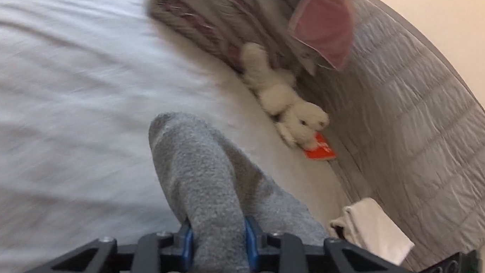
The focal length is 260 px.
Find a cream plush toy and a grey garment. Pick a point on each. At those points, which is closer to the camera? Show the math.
Cream plush toy: at (299, 118), depth: about 67.4 cm
Grey garment: at (211, 185), depth: about 14.3 cm
Compare the depths: 14.3 < 67.4
Answer: grey garment
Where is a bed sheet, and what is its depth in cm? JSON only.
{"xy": [58, 72], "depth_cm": 25.8}
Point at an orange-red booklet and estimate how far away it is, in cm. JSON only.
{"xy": [323, 153], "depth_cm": 76.9}
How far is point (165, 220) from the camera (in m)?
0.238
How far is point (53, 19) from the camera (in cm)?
30.3
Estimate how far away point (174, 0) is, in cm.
59.3
